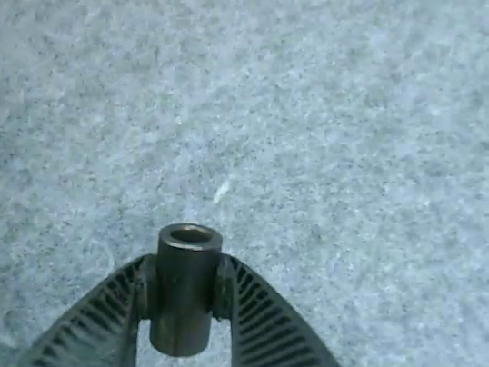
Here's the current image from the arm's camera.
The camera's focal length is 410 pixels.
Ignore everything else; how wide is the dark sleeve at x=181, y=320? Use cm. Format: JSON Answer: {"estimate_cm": 1.7}
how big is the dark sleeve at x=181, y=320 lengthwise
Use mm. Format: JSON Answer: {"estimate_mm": 39}
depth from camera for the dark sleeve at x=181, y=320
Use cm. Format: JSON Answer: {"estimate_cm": 11.7}
